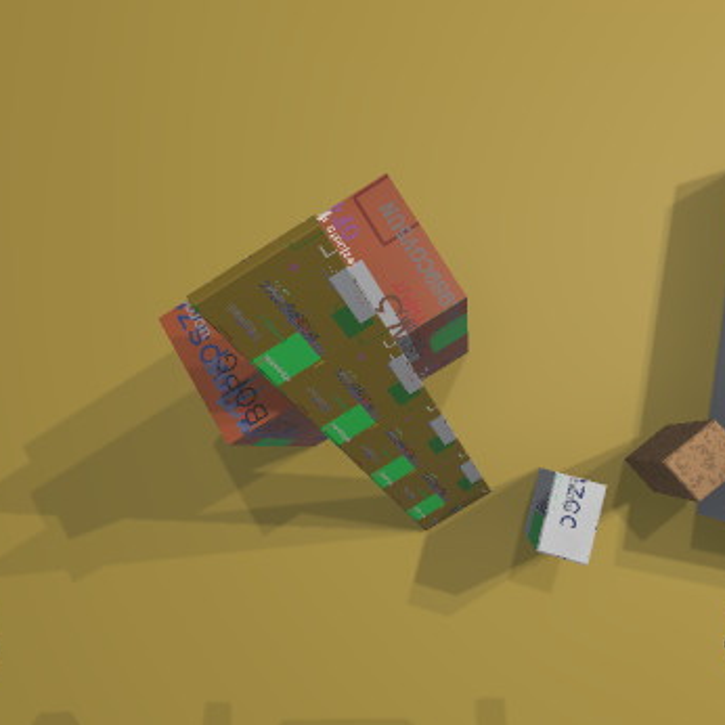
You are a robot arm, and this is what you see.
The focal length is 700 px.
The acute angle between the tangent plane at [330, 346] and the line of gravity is 25 degrees.
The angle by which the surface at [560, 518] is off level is 0 degrees.
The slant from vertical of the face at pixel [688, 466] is 89 degrees.
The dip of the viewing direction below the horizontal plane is 79 degrees.
